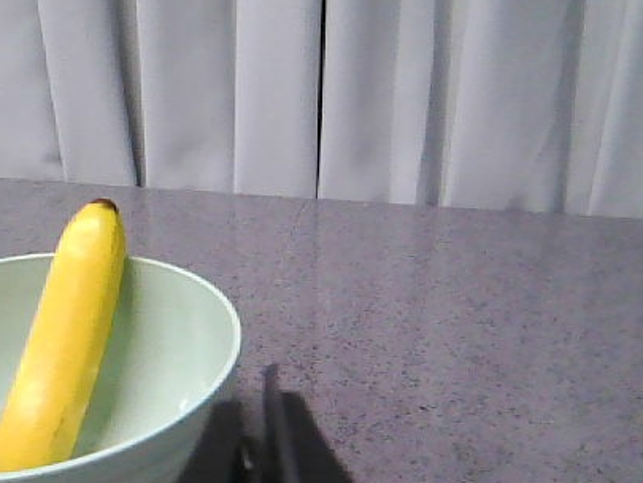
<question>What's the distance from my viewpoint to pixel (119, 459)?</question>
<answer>Roughly 28.5 cm.</answer>
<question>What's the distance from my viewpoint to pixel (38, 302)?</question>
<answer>Roughly 44.5 cm.</answer>
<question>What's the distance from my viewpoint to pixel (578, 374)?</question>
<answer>Roughly 53.2 cm.</answer>
